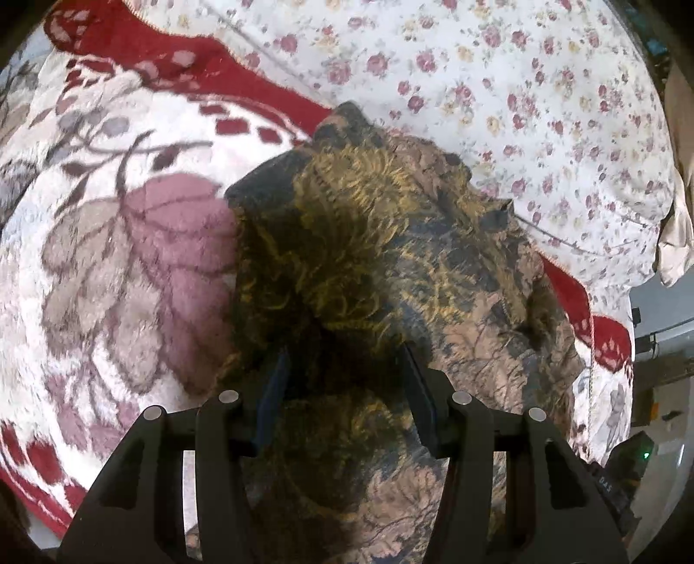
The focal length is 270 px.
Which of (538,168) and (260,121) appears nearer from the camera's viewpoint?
(260,121)

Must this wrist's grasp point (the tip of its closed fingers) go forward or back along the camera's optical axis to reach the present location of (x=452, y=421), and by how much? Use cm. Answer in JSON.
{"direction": "back", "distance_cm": 6.0}

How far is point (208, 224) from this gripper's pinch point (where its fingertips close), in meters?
0.103

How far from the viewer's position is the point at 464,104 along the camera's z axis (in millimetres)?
259

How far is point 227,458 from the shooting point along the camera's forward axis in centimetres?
5.2

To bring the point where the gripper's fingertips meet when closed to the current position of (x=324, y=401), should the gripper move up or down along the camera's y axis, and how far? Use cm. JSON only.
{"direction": "down", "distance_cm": 2.2}

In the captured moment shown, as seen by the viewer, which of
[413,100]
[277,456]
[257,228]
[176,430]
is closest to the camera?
[176,430]

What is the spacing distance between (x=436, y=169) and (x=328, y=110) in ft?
0.475

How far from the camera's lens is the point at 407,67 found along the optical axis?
0.236 meters

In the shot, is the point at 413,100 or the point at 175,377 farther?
the point at 413,100

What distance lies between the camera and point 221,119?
17.1cm

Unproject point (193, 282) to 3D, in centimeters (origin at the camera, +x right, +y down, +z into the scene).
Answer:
(-7.7, -0.1, 12.2)

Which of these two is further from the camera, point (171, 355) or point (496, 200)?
point (496, 200)

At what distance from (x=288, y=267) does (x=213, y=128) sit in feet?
0.459

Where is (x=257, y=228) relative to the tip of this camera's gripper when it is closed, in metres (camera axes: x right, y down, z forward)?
(-0.044, -0.064, 0.000)

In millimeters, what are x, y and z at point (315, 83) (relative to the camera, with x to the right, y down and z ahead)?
(-35, -244, 256)

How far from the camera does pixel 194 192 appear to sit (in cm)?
13.8

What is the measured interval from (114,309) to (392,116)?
0.336 m

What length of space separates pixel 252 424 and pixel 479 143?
0.382 m

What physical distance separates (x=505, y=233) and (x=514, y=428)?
0.358m

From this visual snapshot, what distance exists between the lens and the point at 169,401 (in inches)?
3.84

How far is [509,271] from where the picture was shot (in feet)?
1.003

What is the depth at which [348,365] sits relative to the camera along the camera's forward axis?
0.127 m

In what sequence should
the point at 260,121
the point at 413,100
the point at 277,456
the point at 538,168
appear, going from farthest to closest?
the point at 538,168, the point at 413,100, the point at 260,121, the point at 277,456

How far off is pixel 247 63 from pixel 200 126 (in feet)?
0.563

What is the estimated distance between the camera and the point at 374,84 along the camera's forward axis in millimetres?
254

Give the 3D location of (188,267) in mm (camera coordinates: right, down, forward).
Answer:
(-81, -9, 122)
